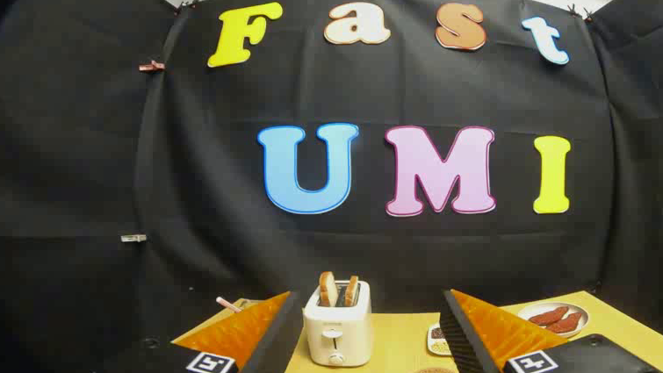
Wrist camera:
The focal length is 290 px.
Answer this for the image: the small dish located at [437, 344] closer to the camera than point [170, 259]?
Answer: yes
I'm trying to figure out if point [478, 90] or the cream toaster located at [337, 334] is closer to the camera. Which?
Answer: cream toaster located at [337, 334]
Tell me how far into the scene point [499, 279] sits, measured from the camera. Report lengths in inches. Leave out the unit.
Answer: 30.5
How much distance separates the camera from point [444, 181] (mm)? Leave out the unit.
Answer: 801
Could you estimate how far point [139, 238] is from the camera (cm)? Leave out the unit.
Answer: 86.7
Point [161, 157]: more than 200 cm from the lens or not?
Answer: no
